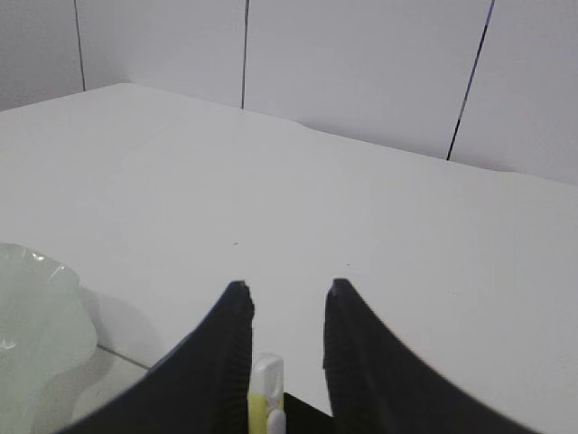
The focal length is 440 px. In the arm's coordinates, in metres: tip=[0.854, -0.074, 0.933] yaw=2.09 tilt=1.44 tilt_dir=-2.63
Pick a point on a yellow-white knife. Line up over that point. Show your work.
Yellow-white knife: at (268, 389)
Where the gripper would land: below the image
Error right in the image ≈ 0.001 m
Error up in the image ≈ 0.018 m
Image right, in the arm's axes = (cos(yaw), sin(yaw)) = (cos(2.09), sin(2.09)) = (-0.496, 0.868)
Image up, in the arm's axes = (-sin(yaw), cos(yaw)) = (-0.868, -0.496)
Move = error right × image right + error up × image up = 0.001 × (-0.496, 0.868) + 0.018 × (-0.868, -0.496) = (-0.016, -0.008) m
Target = tip + move = (0.854, -0.074) + (-0.016, -0.008) = (0.838, -0.082) m
Distance to move = √((-0.016)² + (-0.008)²) = 0.018 m
Lined up already (within 0.02 m)? 0.018 < 0.02, so yes
